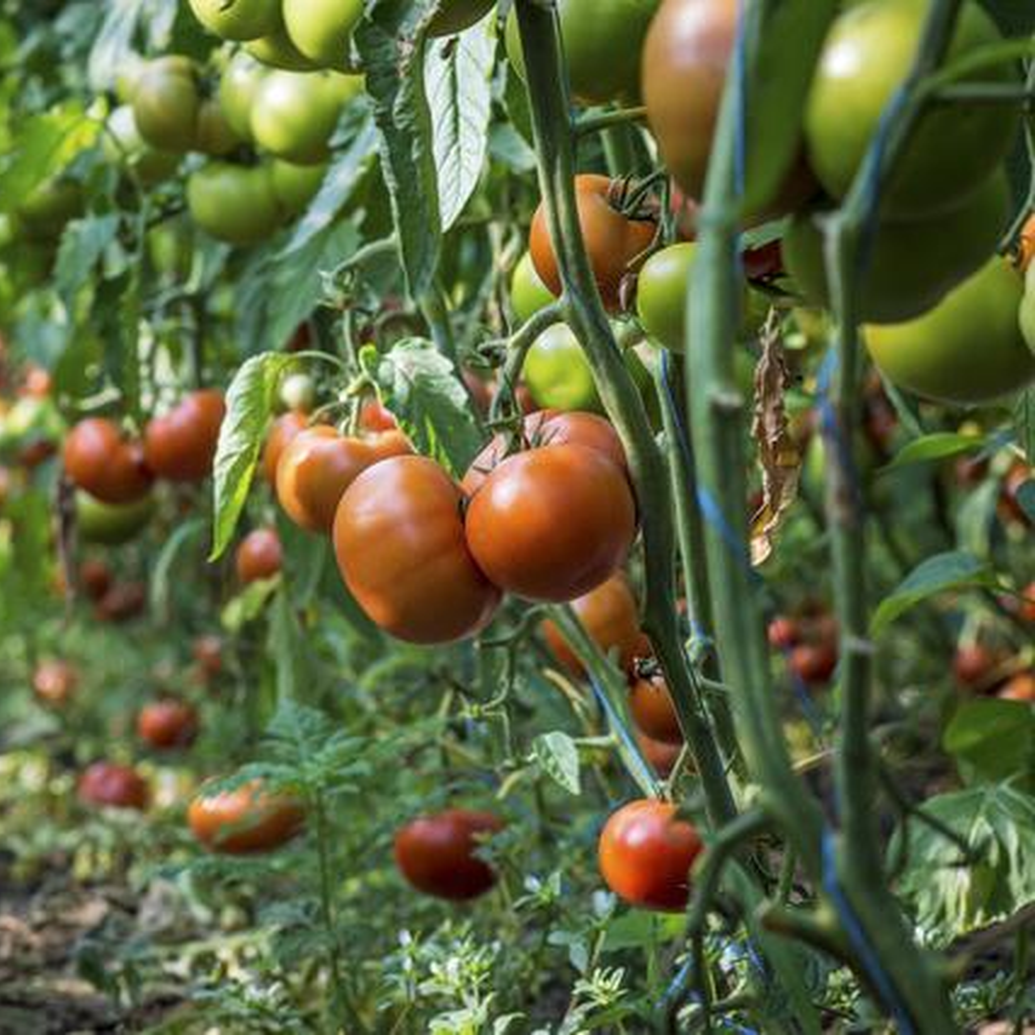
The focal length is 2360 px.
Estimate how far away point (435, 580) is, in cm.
93.3
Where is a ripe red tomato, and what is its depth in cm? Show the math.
Pixel: (410, 553)
Edges: (372, 466), (452, 638)
Apparent span = √((452 − 372)² + (638 − 466)²) = 190 px
Actual span ≈ 7.6 cm
Depth = focal length × actual span ÷ apparent span = 2360 × 7.6 ÷ 190 = 94.4 cm
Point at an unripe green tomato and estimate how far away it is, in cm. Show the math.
Pixel: (907, 255)
Edges: (798, 284), (1007, 224)
Apparent span = √((1007 − 798)² + (284 − 224)²) = 217 px
Actual span ≈ 7.1 cm
Depth = focal length × actual span ÷ apparent span = 2360 × 7.1 ÷ 217 = 77.2 cm
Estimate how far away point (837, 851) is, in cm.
76.8
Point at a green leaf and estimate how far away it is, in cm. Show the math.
Pixel: (459, 115)
Edges: (444, 231), (466, 32)
Apparent span = √((466 − 444)² + (231 − 32)²) = 200 px
Actual span ≈ 8.2 cm
Depth = focal length × actual span ÷ apparent span = 2360 × 8.2 ÷ 200 = 96.8 cm
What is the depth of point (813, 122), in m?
0.75
